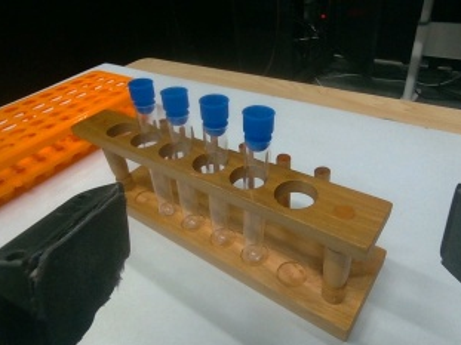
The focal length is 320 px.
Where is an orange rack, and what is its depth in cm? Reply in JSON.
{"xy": [15, 144], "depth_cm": 32.2}
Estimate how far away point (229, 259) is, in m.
0.227
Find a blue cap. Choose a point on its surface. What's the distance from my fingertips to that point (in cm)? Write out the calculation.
Where the fingertips would meet: at (276, 196), depth ≈ 11.2 cm
Blue cap: at (260, 114), depth ≈ 16.2 cm
Forward = object depth - fingertip depth = 16.2 - 11.2 = 5.0 cm
Right of the fingertips ≈ -0.4 cm
Down from the fingertips ≈ -3.8 cm
Total distance = √(forward² + right² + down²) = √(5.0² + (-0.4)² + (-3.8)²) = 6.3 cm
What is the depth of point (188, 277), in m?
0.236
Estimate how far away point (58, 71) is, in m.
1.146
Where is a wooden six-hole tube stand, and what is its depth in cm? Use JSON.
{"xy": [316, 274], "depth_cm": 21.1}
